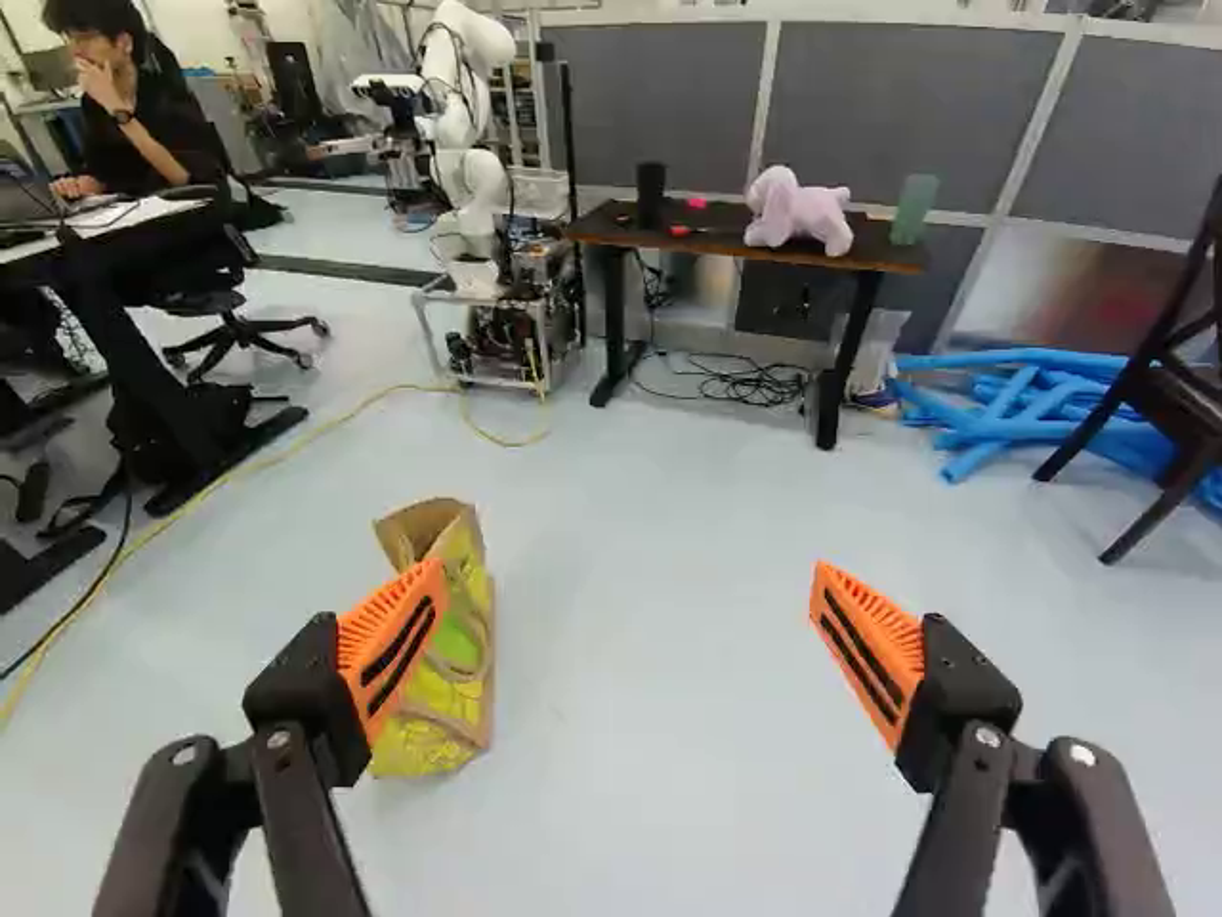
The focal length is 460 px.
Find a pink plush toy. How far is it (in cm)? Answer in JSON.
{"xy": [797, 213], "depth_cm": 122.8}
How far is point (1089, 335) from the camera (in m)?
1.668
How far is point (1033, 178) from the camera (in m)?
1.431
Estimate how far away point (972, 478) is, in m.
1.527
